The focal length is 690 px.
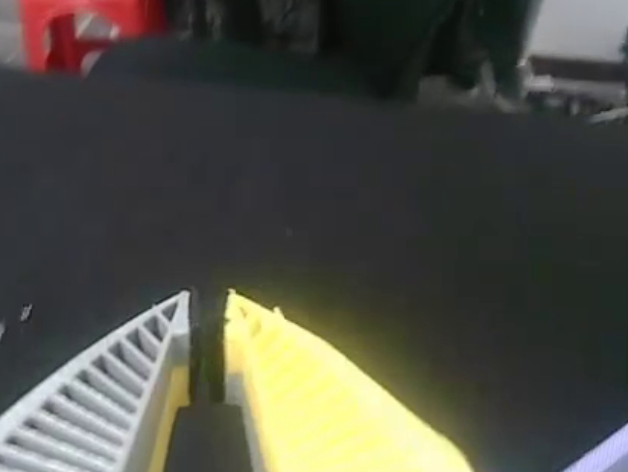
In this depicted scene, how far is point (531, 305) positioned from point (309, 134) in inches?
7.72

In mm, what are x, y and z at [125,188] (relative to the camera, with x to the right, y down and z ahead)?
(-128, -32, 462)

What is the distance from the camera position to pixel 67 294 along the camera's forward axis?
39.7 centimetres

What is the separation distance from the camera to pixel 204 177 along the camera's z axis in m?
0.473

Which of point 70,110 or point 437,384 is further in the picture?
point 70,110

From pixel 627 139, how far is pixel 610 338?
0.618 ft

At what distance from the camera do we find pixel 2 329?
1.242 feet

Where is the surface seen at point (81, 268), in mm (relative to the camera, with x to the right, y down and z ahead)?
(-140, 20, 412)

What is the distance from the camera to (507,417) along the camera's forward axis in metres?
0.365

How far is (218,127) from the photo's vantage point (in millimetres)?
511

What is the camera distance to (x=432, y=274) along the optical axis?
423mm

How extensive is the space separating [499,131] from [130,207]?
276 mm

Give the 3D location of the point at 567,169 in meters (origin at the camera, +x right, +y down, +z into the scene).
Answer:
(0.177, -0.047, 0.495)

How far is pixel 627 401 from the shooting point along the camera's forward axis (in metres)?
0.375

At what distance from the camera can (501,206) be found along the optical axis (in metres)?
0.466

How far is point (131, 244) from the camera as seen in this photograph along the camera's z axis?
427 millimetres

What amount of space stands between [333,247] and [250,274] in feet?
0.185

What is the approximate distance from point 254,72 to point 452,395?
62.0 cm

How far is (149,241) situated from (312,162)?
0.130m
